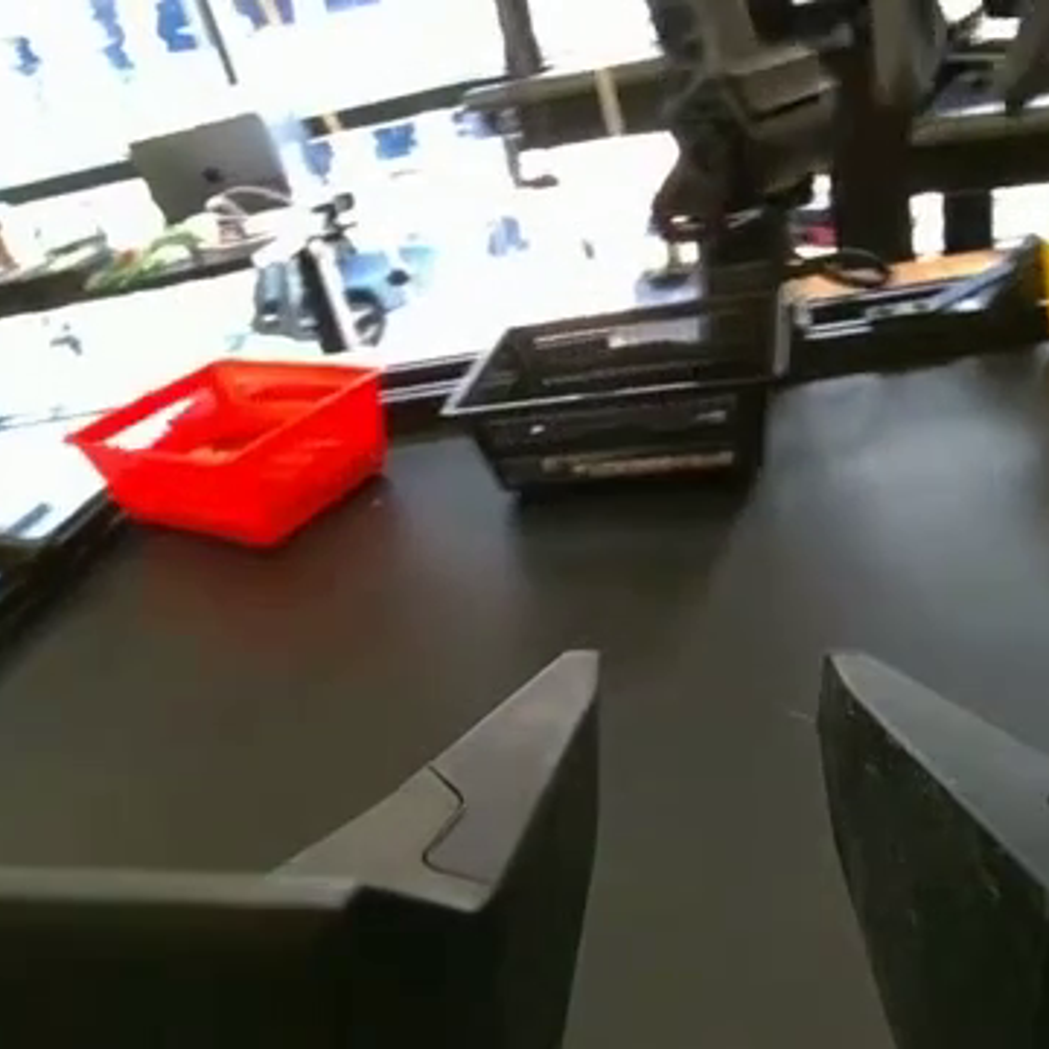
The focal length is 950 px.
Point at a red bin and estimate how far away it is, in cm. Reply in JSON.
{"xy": [266, 461], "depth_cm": 45.2}
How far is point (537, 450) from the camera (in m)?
0.441
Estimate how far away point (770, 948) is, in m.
0.230
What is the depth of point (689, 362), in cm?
52.3
